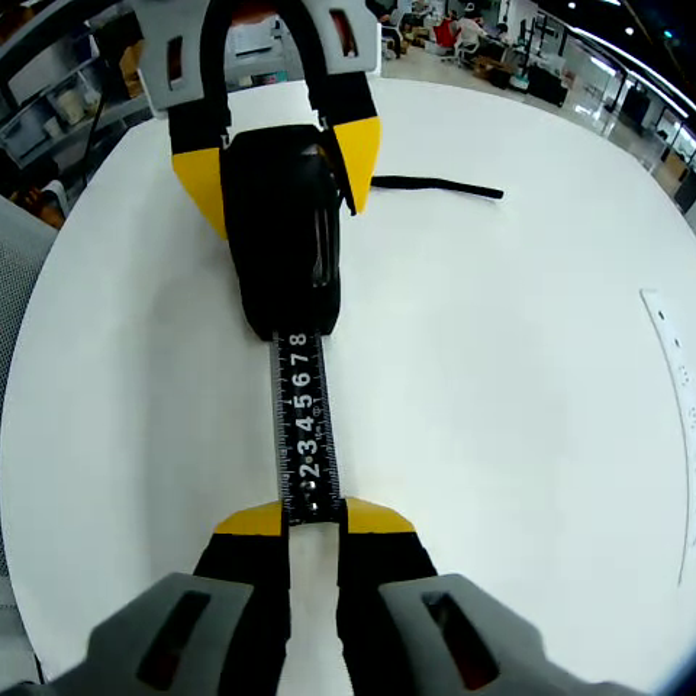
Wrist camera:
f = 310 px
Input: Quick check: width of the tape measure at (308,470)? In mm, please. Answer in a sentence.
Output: To fit around the tape measure at (308,470), the fingers should spread 23 mm.
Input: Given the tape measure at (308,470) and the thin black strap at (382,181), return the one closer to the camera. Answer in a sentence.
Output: Of the tape measure at (308,470) and the thin black strap at (382,181), the lower depth value goes to the tape measure.
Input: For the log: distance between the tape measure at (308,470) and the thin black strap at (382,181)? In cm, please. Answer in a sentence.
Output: distance from the tape measure at (308,470) to the thin black strap at (382,181) is roughly 19.9 cm
